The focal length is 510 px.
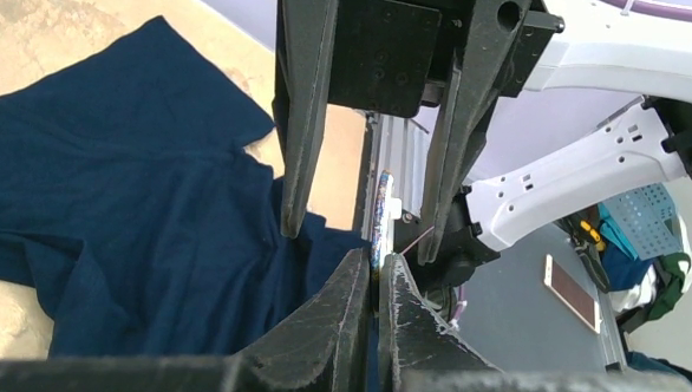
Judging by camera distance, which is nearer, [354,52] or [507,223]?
[354,52]

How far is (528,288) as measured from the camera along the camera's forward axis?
0.79 meters

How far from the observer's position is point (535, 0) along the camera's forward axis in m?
0.30

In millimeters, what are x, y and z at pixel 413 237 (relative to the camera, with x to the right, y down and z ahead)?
(88, 53, 649)

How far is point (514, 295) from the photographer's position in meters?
0.76

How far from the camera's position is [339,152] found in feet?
2.23

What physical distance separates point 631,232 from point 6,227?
103.4 centimetres

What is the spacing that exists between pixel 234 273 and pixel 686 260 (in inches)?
55.50

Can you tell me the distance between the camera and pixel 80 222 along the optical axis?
42.6 cm

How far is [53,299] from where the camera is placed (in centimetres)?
37.5

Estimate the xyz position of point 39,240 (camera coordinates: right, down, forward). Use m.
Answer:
(-0.213, 0.031, 0.383)

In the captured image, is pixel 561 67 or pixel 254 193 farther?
pixel 254 193

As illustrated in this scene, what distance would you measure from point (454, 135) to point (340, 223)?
467mm

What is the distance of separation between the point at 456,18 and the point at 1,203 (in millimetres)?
372

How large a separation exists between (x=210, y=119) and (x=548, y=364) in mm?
574

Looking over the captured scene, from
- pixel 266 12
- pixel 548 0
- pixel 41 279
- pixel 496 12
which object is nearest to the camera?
pixel 496 12

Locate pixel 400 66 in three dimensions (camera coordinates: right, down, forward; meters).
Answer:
(0.020, -0.047, 0.184)

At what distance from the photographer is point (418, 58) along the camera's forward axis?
0.18m

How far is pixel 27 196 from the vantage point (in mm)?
413

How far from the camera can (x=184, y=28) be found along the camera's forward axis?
0.61 m

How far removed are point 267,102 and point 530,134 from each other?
0.44 metres

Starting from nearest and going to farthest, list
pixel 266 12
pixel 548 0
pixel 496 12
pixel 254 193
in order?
1. pixel 496 12
2. pixel 548 0
3. pixel 254 193
4. pixel 266 12

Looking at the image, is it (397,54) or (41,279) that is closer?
(397,54)
